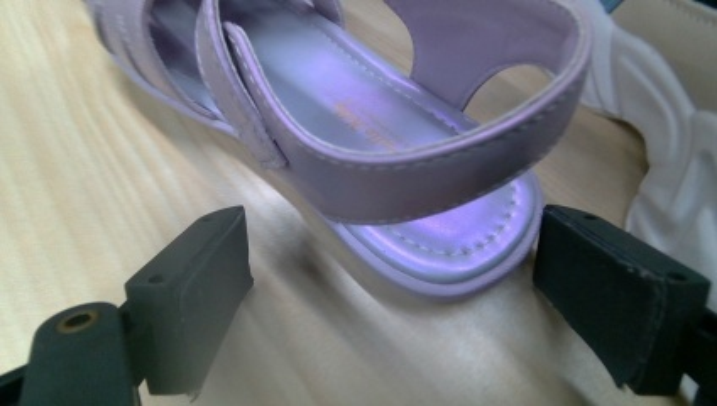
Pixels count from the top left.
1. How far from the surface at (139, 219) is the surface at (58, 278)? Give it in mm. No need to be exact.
27mm.
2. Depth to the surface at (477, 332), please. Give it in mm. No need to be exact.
95mm.
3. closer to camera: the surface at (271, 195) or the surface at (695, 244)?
The surface at (695, 244).
